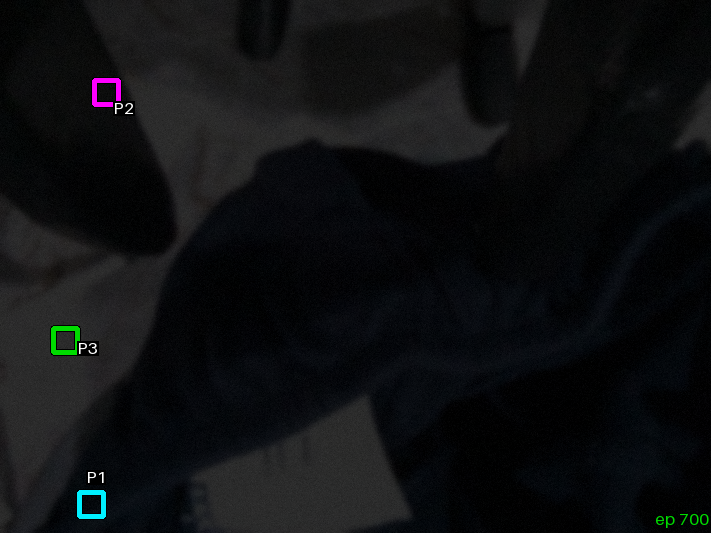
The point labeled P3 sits 73.7 cm from the camera.
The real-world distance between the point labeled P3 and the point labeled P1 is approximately 74.6 cm.
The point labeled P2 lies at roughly 8.0 cm from the camera.
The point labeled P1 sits 10.1 cm from the camera.
